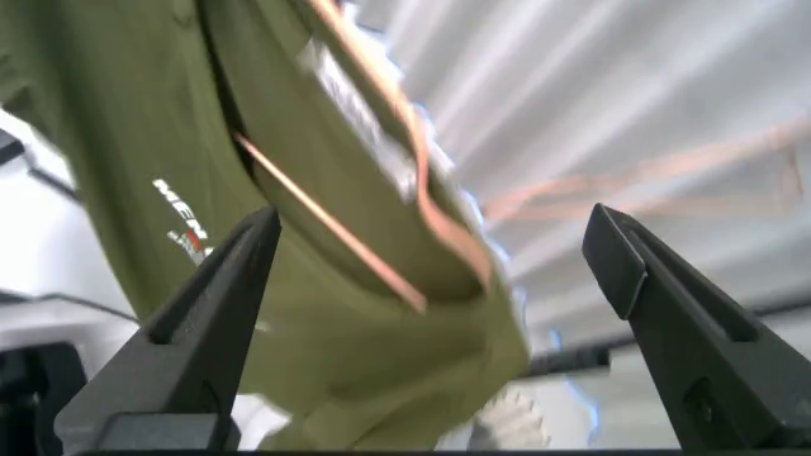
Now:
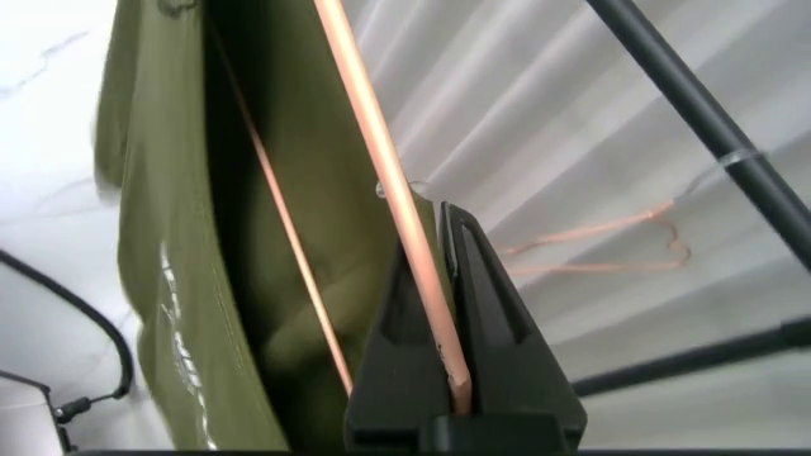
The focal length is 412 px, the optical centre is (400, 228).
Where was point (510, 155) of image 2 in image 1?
[578, 98]
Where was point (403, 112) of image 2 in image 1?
[461, 58]
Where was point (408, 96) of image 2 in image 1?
[467, 41]
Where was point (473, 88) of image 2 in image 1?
[539, 26]
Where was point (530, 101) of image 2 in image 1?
[604, 38]
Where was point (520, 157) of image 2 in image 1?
[590, 101]
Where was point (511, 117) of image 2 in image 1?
[581, 56]
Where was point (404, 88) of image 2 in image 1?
[463, 31]
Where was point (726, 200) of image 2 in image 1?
out of view
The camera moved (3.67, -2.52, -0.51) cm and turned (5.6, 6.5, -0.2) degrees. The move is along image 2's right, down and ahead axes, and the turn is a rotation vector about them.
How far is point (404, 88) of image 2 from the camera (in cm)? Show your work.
Same point in image 1: (463, 31)
Lens distortion: small
With the camera's turn undone = (463, 31) rotated by (-5.6, -6.5, 0.2) degrees = (415, 80)
Shift in x = 415 - 404 = 11 px
Pixels from centre = 415 - 400 = 15 px
Depth = (focal length * move right - pixels from centre * move ahead) / shift = (412 * 3.67 - 15 * (-0.51)) / 11 = (1512.04 - (-7.65)) / 11 = 1519.69 / 11 = 138.2 cm
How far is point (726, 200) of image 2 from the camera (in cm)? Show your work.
Same point in image 1: out of view, so can't triangulate
Estimated depth ≈ 79.1 cm
